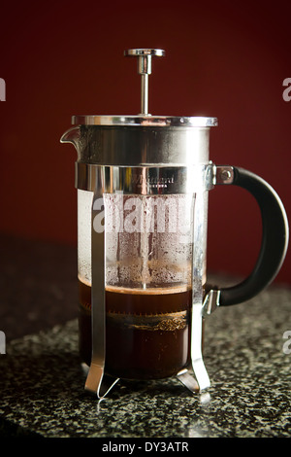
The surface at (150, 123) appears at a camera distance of 0.550 m.
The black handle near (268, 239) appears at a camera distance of 0.607 m.
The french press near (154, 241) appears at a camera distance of 0.580 m.
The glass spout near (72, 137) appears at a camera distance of 0.596 m.
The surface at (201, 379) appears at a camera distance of 0.609 m.
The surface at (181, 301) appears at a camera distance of 0.590 m.
